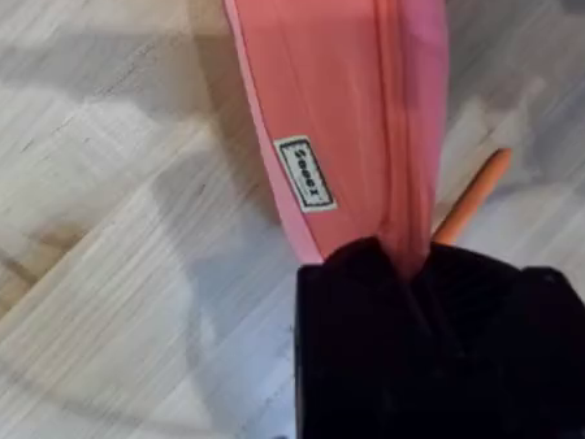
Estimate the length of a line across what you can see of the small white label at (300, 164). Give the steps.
Real size ~ 3.1 cm
Edge pixels: (289, 137), (320, 209)
Size in the image = sqrt((320 - 289)**2 + (209 - 137)**2) = 78 px
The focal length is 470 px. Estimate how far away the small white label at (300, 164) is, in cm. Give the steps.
Depth = focal length * real size / size in the image = 470 * 3.1 / 78 = 18.7 cm
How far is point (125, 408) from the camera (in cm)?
25.3
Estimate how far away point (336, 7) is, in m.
0.169
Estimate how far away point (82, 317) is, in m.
0.240
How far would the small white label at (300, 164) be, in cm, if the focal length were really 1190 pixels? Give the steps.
Depth = focal length * real size / size in the image = 1190 * 3.1 / 78 = 47.3 cm
